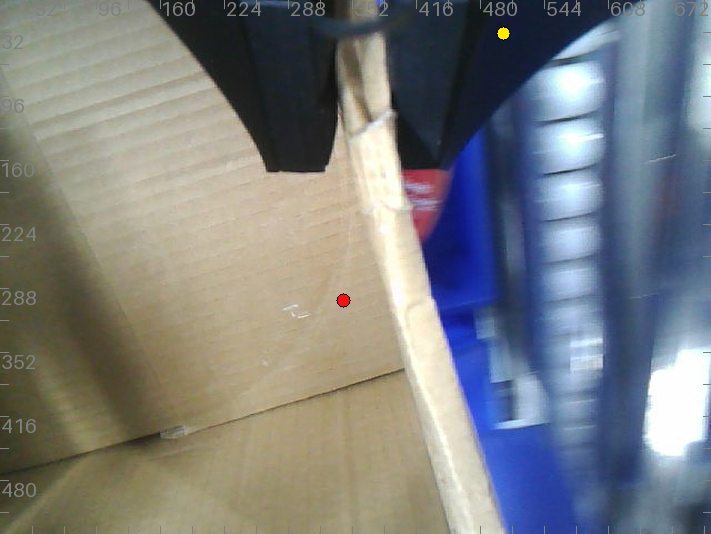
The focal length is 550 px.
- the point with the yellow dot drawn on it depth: 6.8 centimetres
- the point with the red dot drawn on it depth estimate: 30.8 centimetres
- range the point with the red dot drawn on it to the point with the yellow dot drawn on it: 24.5 centimetres
